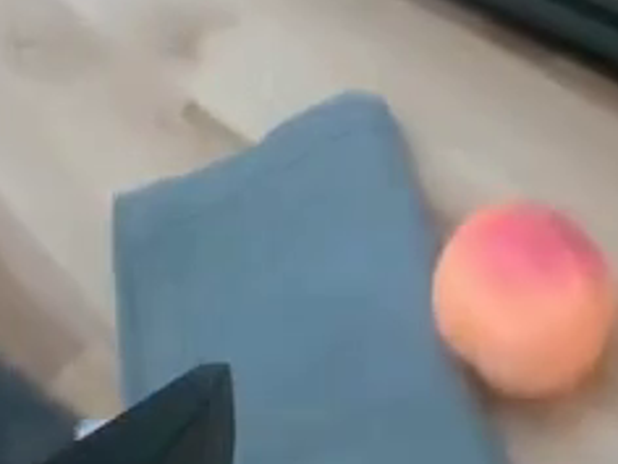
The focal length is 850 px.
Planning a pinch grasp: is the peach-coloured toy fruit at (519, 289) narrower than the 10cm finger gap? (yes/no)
yes

